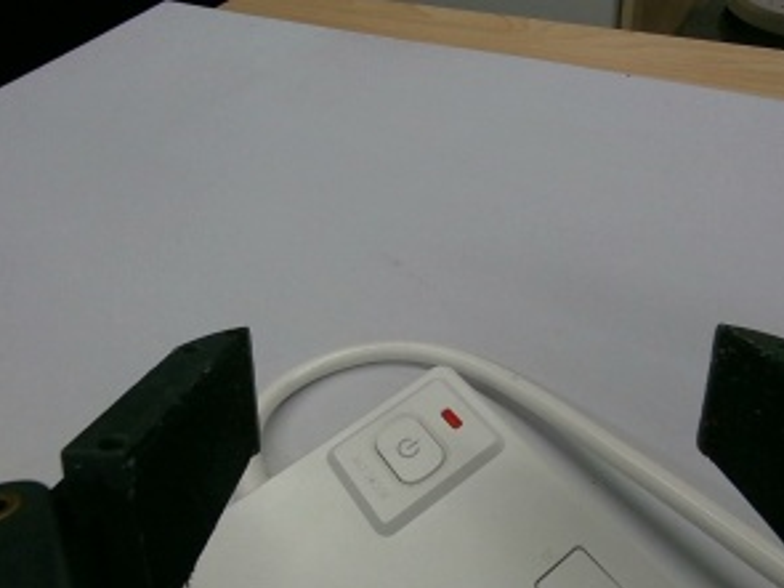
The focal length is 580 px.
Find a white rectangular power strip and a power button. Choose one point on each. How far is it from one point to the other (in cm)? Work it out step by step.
White rectangular power strip: pixel (421, 536), depth ≈ 13.3 cm
Power button: pixel (407, 448), depth ≈ 14.7 cm
Difference in the image plane ≈ 1.8 cm
Depth difference = 14.7 - 13.3 = 1.4 cm
Distance = sqrt(difference in the image plane^2 + depth difference^2) = sqrt(1.8^2 + 1.4^2) = 2.3 cm
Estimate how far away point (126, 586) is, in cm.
6.5
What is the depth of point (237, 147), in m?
0.311
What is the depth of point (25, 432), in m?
0.200
